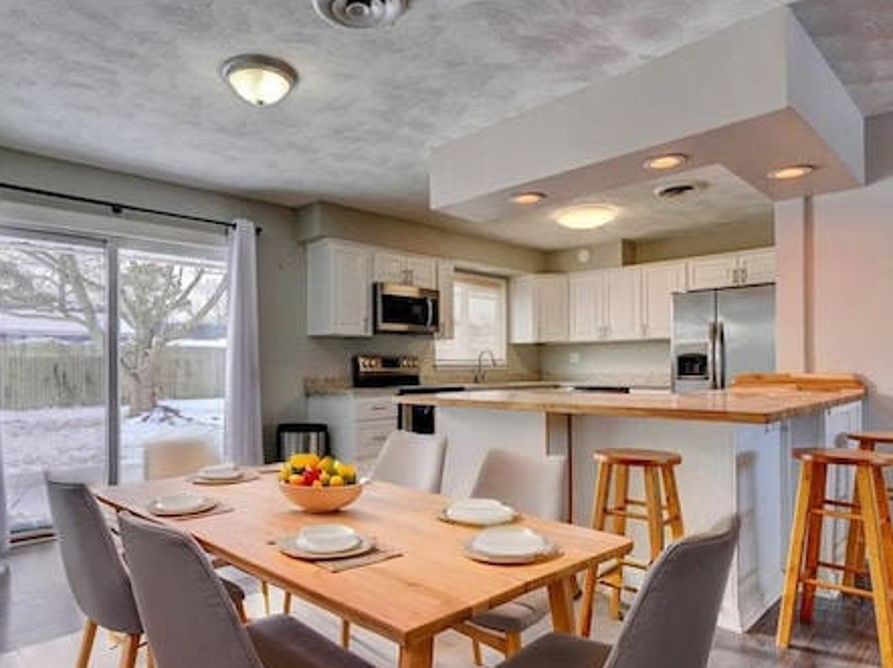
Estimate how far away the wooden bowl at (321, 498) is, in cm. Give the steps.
Edges: (278, 487), (364, 487)
Actual span ≈ 25.9 cm
Span in the image = 364 − 278 = 86 px
Focal length ≈ 600 px
Distance from the camera = focal length × actual span ÷ span in the image = 600 × 25.9 ÷ 86 = 180.7 cm
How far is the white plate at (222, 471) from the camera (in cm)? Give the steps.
Edges: (196, 473), (243, 471)
Actual span ≈ 19.0 cm
Span in the image = √((243 − 196)² + (473 − 471)²) = 47 px
Distance from the camera = focal length × actual span ÷ span in the image = 600 × 19.0 ÷ 47 = 242.6 cm
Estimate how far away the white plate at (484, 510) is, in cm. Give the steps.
Edges: (442, 511), (517, 514)
Actual span ≈ 21.8 cm
Span in the image = √((517 − 442)² + (514 − 511)²) = 75 px
Distance from the camera = focal length × actual span ÷ span in the image = 600 × 21.8 ÷ 75 = 174.4 cm
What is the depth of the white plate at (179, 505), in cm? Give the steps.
Edges: (147, 507), (218, 502)
Actual span ≈ 22.3 cm
Span in the image = √((218 − 147)² + (507 − 502)²) = 71 px
Distance from the camera = focal length × actual span ÷ span in the image = 600 × 22.3 ÷ 71 = 188.5 cm
